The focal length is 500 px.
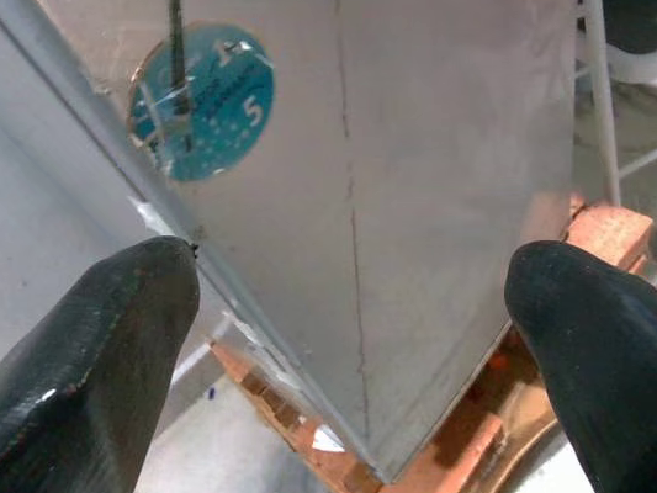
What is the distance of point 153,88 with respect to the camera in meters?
0.204

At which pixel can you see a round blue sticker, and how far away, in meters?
(204, 99), 0.222 meters

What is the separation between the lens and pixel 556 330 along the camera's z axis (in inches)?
3.44

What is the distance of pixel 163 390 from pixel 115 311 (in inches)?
1.03

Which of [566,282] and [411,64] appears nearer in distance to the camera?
[566,282]

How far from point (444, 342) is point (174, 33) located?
412mm

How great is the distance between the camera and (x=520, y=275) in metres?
0.101

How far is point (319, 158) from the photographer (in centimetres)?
29.0

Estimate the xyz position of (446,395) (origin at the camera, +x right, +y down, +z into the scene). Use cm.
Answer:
(13.6, 17.0, 57.9)

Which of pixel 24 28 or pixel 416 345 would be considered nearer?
pixel 24 28

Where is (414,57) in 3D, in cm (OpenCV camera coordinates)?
(5.5, -12.2, 31.9)

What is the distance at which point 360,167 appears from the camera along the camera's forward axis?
1.047 feet

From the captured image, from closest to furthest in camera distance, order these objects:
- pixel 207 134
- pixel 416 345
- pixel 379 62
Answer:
pixel 207 134 < pixel 379 62 < pixel 416 345

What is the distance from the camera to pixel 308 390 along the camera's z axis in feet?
1.294

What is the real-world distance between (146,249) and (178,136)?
14.6cm

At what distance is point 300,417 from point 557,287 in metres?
0.845

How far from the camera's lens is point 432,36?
32.5 centimetres

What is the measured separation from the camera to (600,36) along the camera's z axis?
65.3 cm
